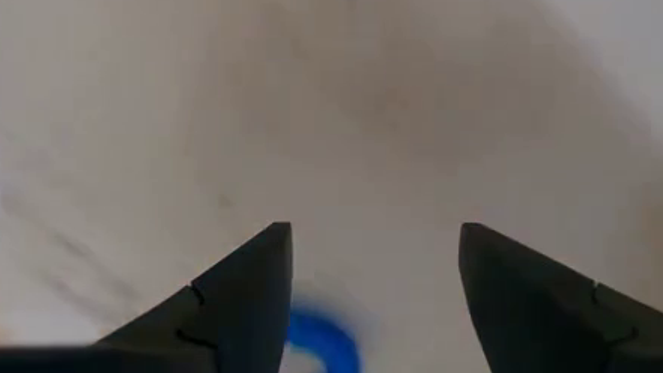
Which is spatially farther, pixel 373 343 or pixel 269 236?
pixel 373 343

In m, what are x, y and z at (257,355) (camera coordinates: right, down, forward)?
(-0.011, 0.026, 0.077)

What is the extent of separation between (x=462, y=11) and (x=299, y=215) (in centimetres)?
7.0

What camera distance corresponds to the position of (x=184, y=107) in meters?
0.129

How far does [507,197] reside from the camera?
13.7 cm

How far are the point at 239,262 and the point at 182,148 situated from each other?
0.199ft

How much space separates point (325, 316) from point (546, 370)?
0.089m

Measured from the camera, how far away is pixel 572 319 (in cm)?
6.6

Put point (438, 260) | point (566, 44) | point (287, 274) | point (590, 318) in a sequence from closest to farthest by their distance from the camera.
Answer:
1. point (590, 318)
2. point (287, 274)
3. point (566, 44)
4. point (438, 260)

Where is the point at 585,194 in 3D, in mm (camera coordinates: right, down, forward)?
(71, 2, 136)

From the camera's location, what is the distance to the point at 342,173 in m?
0.135

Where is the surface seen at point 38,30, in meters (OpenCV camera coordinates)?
(-0.075, -0.040, 0.122)

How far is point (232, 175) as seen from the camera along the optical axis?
0.136 meters

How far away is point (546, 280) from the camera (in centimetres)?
7.6

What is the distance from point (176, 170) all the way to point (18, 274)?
0.064m

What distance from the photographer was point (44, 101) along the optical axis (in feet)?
0.425

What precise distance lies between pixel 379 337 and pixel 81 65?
11.7 centimetres

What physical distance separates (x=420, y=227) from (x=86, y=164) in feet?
0.315

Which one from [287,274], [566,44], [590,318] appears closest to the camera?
[590,318]

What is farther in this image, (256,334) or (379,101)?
(379,101)

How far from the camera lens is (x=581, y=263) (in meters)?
0.144

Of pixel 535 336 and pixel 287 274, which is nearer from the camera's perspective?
pixel 535 336

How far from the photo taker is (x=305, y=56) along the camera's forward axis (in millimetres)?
123
